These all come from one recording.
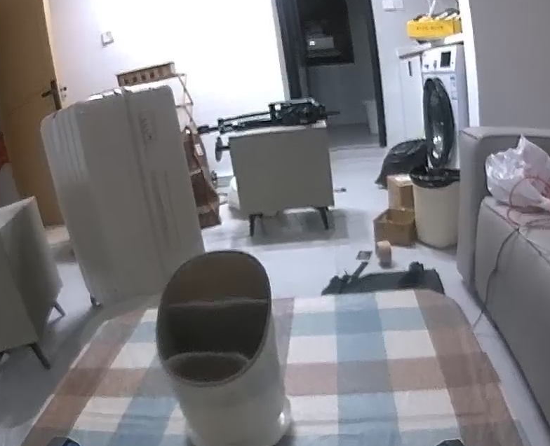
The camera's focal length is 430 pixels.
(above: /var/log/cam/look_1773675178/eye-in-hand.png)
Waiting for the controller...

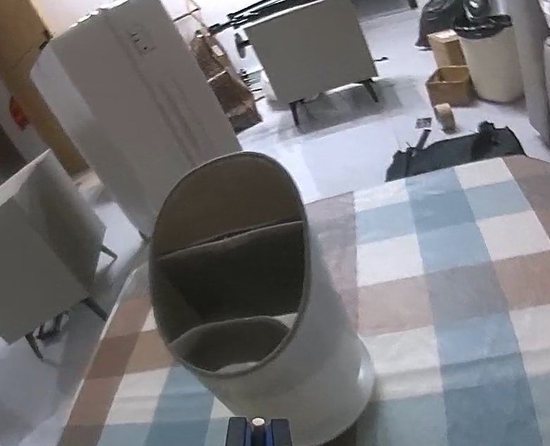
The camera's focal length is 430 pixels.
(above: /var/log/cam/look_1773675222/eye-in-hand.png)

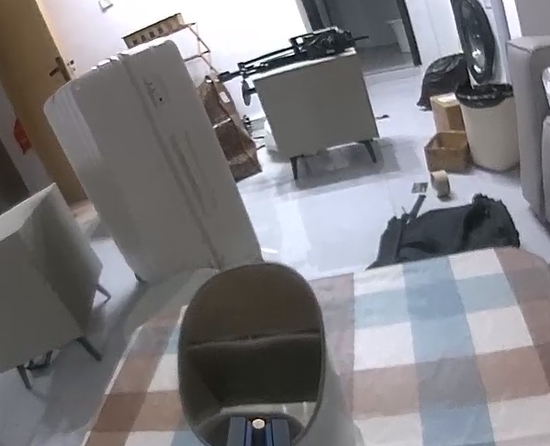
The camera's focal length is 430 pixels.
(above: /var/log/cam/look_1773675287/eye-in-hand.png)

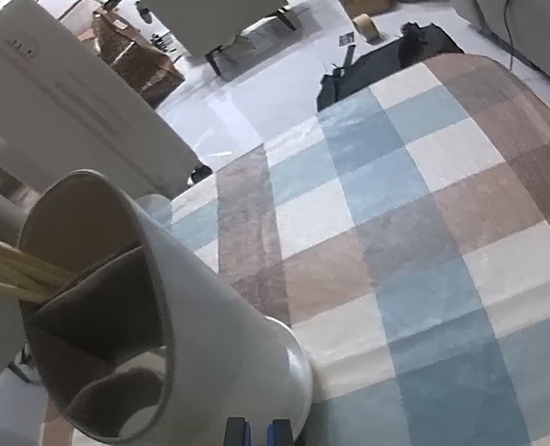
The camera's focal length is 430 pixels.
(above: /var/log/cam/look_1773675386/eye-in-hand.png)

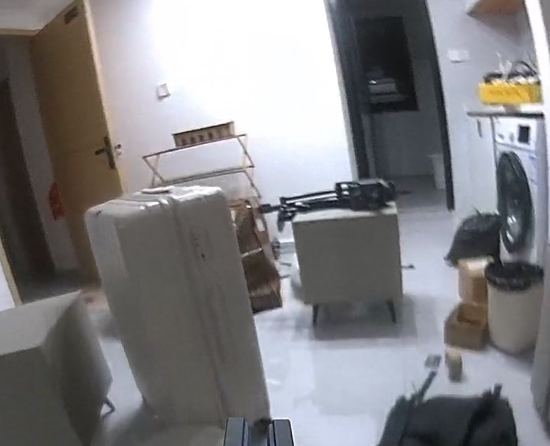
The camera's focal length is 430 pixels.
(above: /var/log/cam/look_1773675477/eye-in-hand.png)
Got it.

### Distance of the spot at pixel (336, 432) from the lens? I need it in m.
1.16

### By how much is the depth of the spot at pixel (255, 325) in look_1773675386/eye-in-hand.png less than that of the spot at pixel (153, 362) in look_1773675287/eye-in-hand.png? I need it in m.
0.30

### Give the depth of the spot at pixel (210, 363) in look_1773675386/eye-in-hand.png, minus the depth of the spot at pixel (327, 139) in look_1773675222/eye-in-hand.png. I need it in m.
-1.43

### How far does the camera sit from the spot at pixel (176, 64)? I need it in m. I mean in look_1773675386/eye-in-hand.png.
2.14

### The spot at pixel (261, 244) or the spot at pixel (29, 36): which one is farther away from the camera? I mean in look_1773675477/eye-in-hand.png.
spot at pixel (29, 36)

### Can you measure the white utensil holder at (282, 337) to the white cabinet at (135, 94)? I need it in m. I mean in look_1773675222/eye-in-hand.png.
0.87

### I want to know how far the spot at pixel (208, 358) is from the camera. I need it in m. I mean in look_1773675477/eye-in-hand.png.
1.04

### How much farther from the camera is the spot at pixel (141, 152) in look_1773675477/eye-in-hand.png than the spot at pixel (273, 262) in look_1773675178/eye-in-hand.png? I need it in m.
1.27

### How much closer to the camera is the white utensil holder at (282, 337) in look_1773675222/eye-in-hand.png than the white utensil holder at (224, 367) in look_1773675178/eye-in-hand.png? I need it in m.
0.14

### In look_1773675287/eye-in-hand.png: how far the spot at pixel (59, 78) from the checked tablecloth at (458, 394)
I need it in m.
2.87

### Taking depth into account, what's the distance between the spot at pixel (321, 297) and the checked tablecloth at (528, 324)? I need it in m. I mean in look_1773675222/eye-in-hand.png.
0.18

